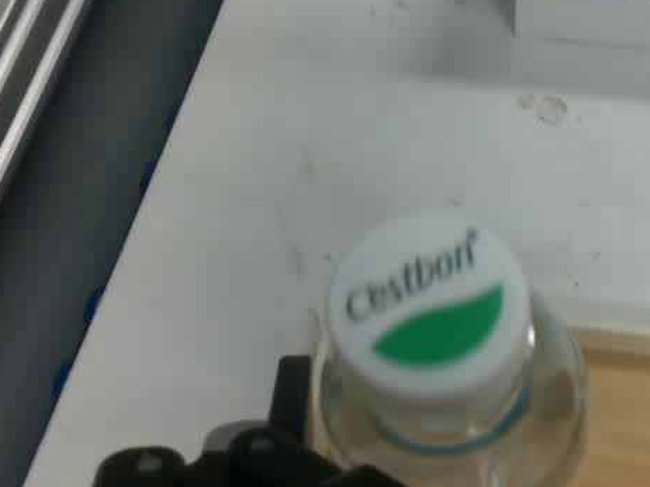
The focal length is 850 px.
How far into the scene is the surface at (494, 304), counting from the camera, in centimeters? Roughly 13.1 centimeters from the viewpoint.
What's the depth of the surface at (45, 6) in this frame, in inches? It's 16.0 inches away.
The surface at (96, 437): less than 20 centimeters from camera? no
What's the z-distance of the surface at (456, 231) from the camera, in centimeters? I'd say 13.6 centimeters.
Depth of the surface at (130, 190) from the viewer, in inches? About 15.7 inches from the camera.
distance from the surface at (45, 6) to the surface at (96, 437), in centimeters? Just about 20.3 centimeters.
